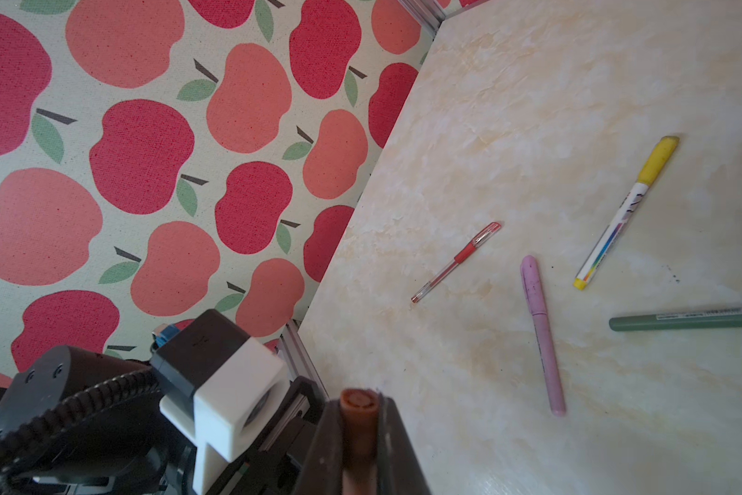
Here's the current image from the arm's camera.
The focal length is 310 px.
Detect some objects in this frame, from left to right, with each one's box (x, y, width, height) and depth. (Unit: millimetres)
1. pink pen: [521, 255, 44, 161], 321 mm
2. yellow and white marker: [573, 136, 106, 154], 266 mm

